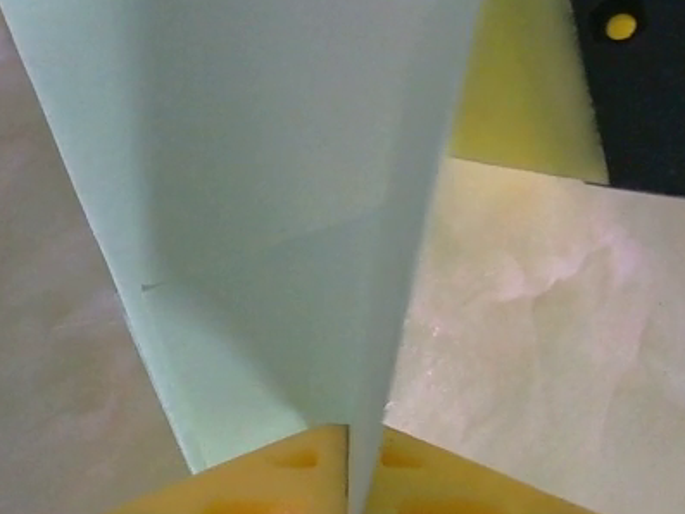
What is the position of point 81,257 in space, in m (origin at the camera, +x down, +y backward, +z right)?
(0.000, -0.092, -0.035)

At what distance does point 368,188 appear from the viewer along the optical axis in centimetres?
10.4

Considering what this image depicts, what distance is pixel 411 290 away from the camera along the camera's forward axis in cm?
11.2

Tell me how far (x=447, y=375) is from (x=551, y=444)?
0.097 ft

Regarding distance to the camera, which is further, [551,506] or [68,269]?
[68,269]

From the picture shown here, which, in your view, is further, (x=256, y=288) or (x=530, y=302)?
(x=530, y=302)

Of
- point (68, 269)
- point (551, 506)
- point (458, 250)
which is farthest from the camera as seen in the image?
point (458, 250)

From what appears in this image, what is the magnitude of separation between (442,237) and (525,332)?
2.7 cm

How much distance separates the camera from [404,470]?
0.257ft

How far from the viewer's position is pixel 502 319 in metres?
0.127

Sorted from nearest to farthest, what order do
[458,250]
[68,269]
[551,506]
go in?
1. [551,506]
2. [68,269]
3. [458,250]

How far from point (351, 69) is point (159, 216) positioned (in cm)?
3.7

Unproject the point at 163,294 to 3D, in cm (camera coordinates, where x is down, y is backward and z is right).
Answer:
(0.5, -9.5, -2.5)

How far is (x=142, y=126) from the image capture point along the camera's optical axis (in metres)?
0.092

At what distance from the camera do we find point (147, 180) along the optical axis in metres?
0.092

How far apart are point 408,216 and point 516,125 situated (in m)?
0.026

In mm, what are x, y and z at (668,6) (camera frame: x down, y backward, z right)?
(-27, -71, 35)

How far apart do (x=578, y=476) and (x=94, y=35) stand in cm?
12.0

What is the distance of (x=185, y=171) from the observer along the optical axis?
9.5cm

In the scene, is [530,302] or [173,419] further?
[530,302]

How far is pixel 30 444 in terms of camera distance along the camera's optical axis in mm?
91

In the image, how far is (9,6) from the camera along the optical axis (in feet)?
0.280
